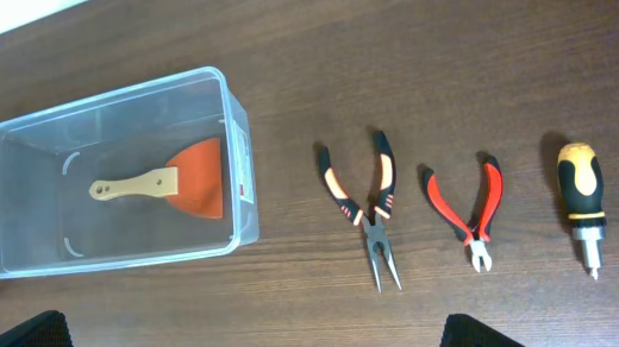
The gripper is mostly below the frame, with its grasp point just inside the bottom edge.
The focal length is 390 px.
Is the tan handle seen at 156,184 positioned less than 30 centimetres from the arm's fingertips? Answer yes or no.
No
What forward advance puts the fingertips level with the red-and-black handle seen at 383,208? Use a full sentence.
To be level with the red-and-black handle seen at 383,208, the gripper must still advance 28.0 centimetres.
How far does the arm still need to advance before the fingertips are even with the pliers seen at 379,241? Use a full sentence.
Along the tool axis, the pliers seen at 379,241 sits beyond the tool tip by 26.9 centimetres.
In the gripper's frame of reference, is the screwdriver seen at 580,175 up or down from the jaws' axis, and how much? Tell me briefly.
Shift 5.4 centimetres down.
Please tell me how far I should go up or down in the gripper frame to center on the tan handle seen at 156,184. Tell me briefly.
Go 11.8 centimetres down.
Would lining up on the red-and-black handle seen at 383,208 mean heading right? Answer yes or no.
Yes
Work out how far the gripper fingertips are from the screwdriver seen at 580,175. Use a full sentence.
The gap between the jaw tips and the screwdriver seen at 580,175 is about 37.4 centimetres.
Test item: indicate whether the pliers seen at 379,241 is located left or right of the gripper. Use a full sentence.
From the hand's current position, the pliers seen at 379,241 is to the right.
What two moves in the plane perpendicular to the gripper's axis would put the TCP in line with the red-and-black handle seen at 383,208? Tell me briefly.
Shift 13.0 centimetres right and 10.8 centimetres down.
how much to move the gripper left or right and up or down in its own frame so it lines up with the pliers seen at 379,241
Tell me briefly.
Go 12.6 centimetres right and 14.1 centimetres down.
